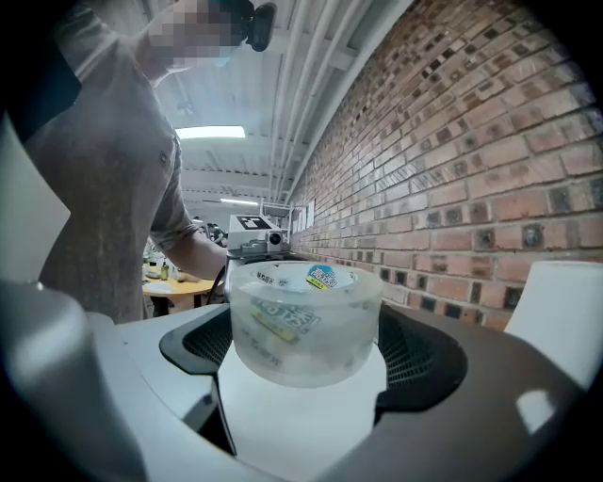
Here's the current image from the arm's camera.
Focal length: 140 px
I need to know which is nearer the camera, the spot at pixel 396,125 or the tape.
Answer:
tape
Distance of the spot at pixel 373,203 from the lens? Use m. Roughly is fine. Digits only.
Answer:
0.6
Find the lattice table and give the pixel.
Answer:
No lattice table visible
